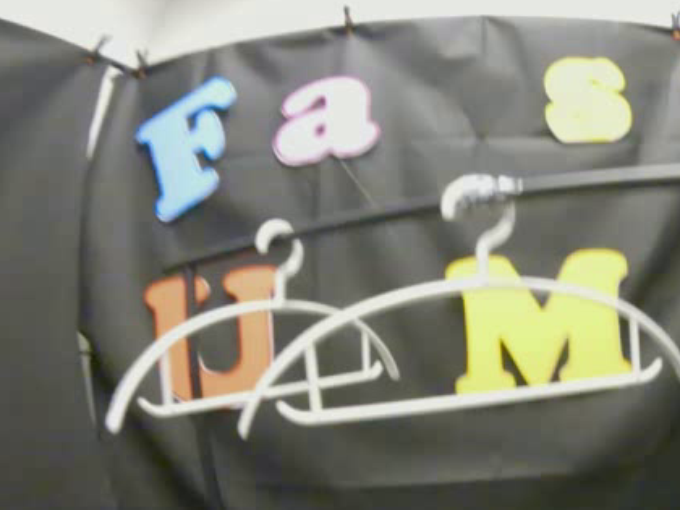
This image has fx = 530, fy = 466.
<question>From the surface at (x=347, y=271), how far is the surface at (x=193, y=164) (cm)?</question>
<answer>about 46.7 cm</answer>
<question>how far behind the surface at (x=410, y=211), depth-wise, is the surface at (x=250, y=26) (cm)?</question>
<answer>about 80.4 cm</answer>
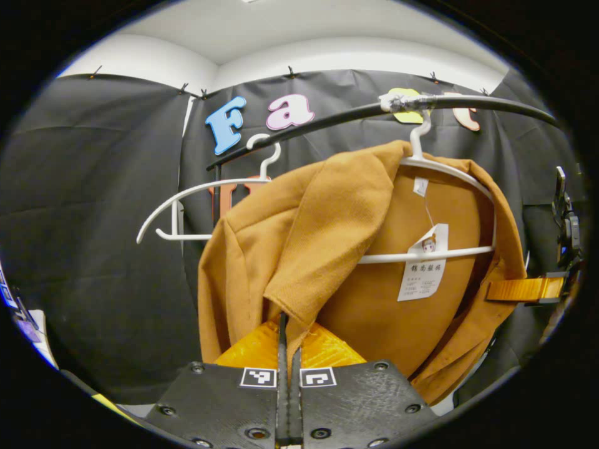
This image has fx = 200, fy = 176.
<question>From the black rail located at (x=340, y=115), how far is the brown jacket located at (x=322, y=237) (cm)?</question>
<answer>about 17.1 cm</answer>
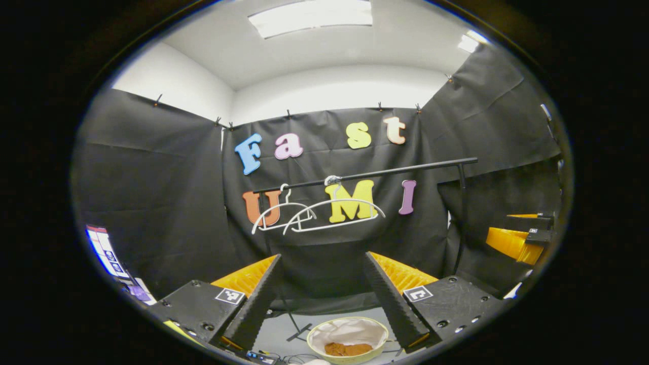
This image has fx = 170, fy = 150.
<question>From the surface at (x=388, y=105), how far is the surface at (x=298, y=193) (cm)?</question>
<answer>about 108.8 cm</answer>
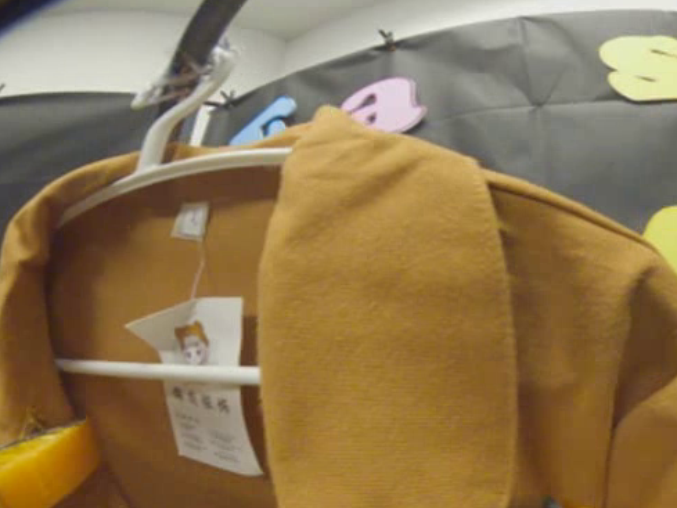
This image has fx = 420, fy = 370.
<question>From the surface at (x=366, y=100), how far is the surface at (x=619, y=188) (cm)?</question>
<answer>about 54.6 cm</answer>
